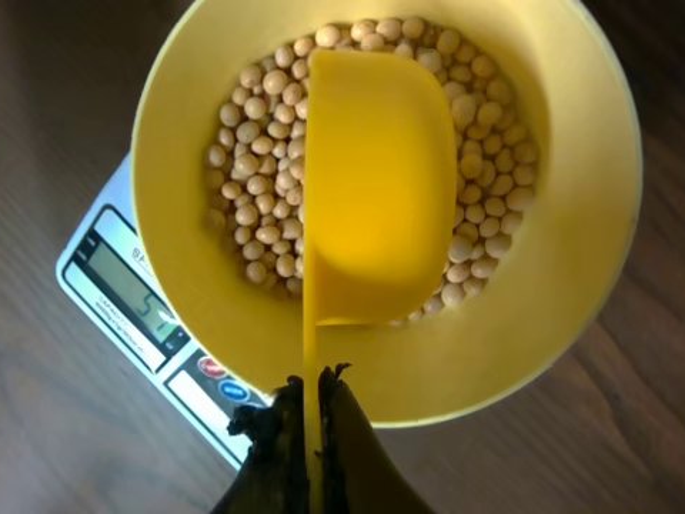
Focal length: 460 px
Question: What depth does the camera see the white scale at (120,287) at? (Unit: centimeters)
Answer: 20.5

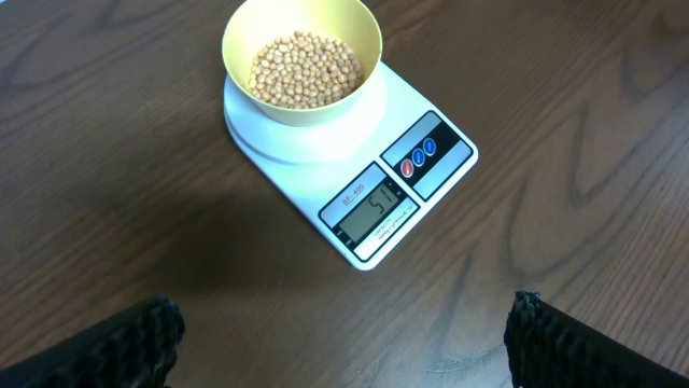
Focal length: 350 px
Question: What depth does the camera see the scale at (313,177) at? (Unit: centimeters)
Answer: 28.7

